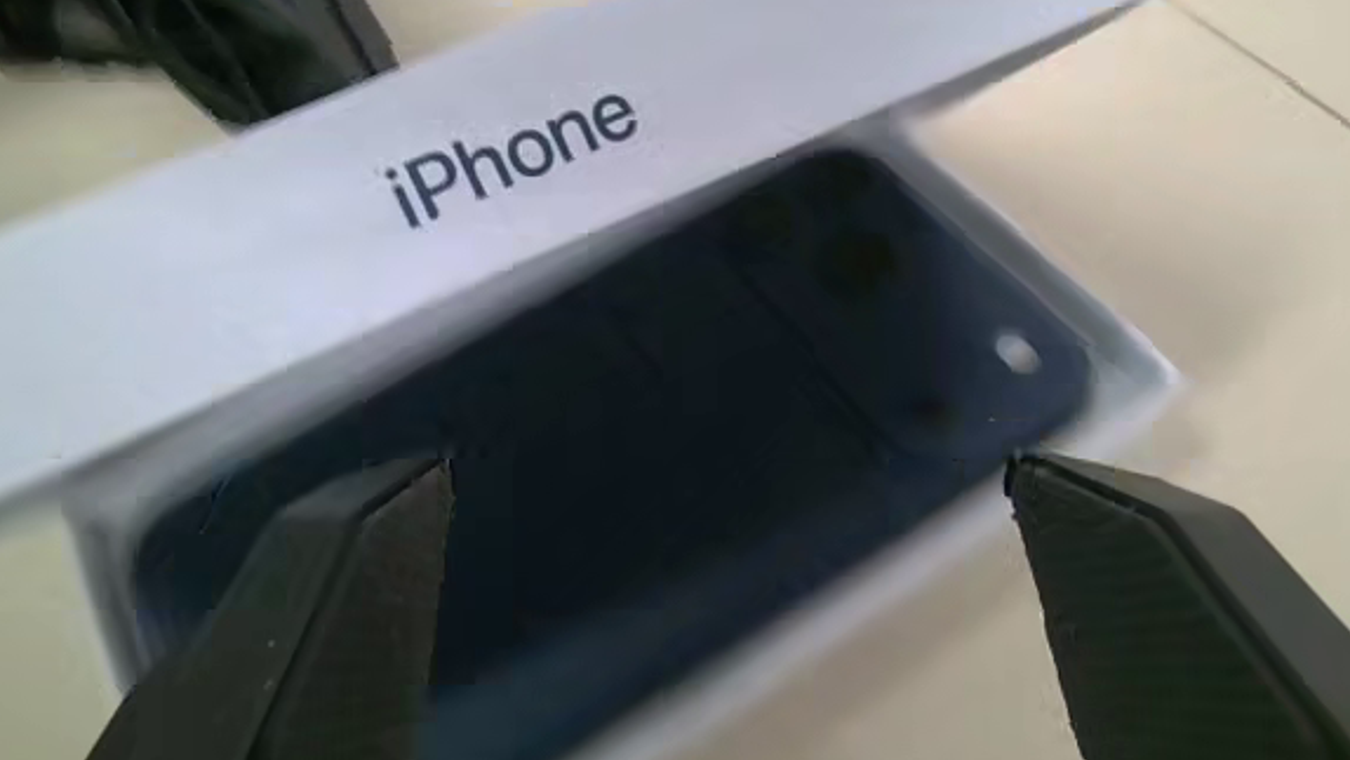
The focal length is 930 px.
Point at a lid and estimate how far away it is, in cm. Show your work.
Location: (128, 309)
Endpoints: (453, 50), (537, 260)
Apparent span = sqrt((537 - 453)**2 + (260 - 50)**2) = 226 px
True span ~ 2.6 cm
Depth = focal length * true span / apparent span = 930 * 2.6 / 226 = 10.7 cm
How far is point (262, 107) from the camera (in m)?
0.135
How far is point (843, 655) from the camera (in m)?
0.155
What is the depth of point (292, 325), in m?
0.106
